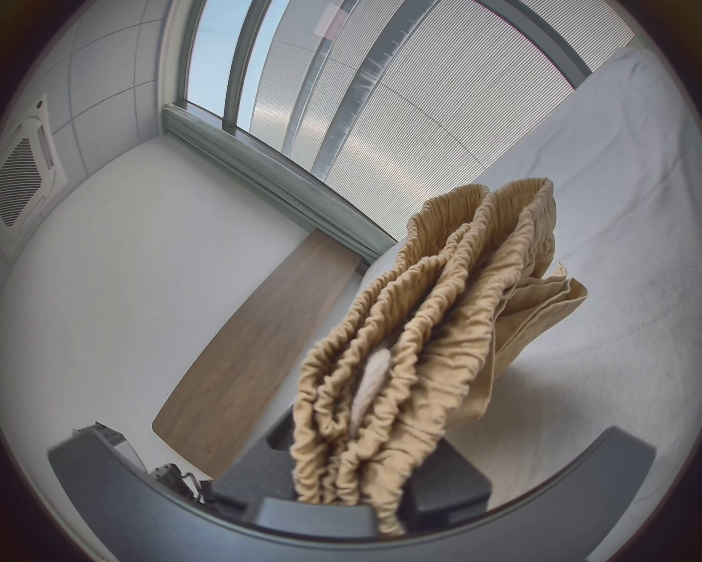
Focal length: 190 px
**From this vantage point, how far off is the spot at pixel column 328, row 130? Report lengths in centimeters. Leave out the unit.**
91

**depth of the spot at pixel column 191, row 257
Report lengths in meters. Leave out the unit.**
0.89

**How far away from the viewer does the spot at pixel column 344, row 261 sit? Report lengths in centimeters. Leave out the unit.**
126

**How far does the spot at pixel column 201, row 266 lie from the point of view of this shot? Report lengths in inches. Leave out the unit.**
36

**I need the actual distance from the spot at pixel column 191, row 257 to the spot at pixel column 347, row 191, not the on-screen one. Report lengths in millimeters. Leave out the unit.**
1029

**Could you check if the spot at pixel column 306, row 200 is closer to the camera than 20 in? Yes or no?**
no

